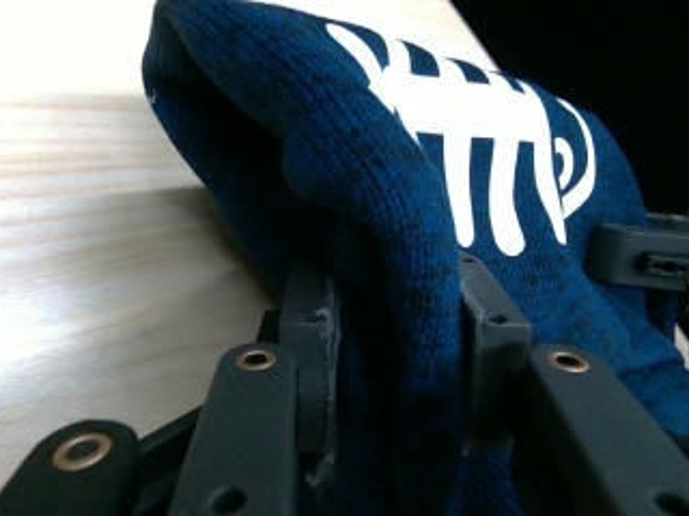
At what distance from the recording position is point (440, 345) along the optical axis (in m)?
0.08

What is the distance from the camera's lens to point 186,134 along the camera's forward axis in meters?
0.10

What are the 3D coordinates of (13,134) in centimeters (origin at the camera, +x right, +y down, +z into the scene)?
(-8.2, -3.1, 11.4)

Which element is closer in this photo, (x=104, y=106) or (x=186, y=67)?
(x=186, y=67)

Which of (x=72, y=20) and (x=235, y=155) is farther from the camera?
(x=72, y=20)

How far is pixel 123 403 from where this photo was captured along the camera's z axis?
0.10m

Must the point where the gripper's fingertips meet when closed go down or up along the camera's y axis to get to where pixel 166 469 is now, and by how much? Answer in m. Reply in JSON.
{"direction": "down", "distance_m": 0.022}

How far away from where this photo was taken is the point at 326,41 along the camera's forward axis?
0.08 meters

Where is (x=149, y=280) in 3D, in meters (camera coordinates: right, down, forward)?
(-0.049, 0.006, 0.116)

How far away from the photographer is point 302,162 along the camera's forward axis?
0.08 m

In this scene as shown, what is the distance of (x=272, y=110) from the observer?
81 millimetres

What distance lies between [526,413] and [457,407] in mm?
11

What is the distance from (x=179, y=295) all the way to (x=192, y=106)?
0.155ft

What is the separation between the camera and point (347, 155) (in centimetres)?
7.5

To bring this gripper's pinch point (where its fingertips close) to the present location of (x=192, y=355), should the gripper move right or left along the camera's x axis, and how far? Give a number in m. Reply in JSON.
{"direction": "left", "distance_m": 0.046}

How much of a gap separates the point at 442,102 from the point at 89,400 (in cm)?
10.5

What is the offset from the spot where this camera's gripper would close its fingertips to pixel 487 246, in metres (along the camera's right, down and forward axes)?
(0.028, -0.011, 0.006)

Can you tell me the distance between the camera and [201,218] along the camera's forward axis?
13.4cm

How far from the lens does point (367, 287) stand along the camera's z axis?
0.288 feet

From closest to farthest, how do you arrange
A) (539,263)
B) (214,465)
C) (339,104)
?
1. (214,465)
2. (339,104)
3. (539,263)

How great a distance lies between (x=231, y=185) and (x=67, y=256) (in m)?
0.04

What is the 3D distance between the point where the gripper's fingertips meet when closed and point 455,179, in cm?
3.3

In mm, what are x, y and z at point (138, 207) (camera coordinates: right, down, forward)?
(-55, -14, 125)

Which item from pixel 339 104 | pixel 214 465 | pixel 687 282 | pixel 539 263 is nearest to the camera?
pixel 214 465

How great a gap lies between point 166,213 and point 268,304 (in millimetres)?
37

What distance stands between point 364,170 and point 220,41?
0.04 metres

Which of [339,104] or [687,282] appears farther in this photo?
[687,282]
